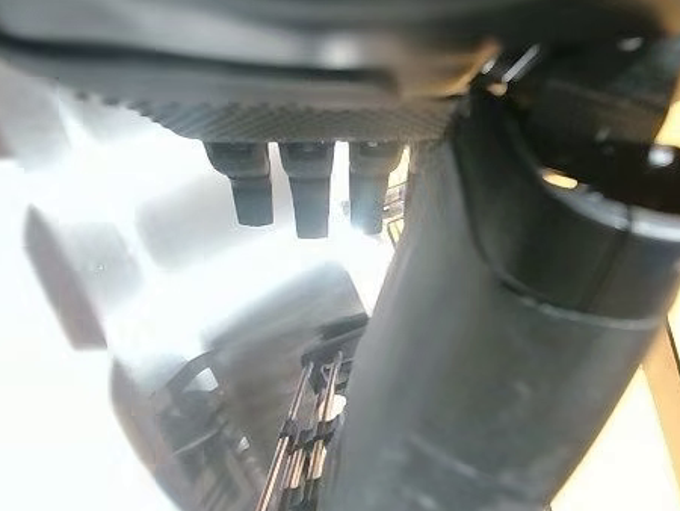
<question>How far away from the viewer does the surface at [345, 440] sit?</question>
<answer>3.1 in.</answer>
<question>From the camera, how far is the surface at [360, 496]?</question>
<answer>Close to 3.0 in.</answer>
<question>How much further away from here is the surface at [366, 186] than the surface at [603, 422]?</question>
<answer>3.1 in, approximately.</answer>
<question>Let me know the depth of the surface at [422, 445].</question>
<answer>2.5 in from the camera.</answer>
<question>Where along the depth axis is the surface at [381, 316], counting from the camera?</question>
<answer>About 2.7 in from the camera.</answer>
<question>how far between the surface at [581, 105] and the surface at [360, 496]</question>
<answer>I get 2.7 in.</answer>
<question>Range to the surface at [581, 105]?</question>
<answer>Estimated at 1.7 in.</answer>
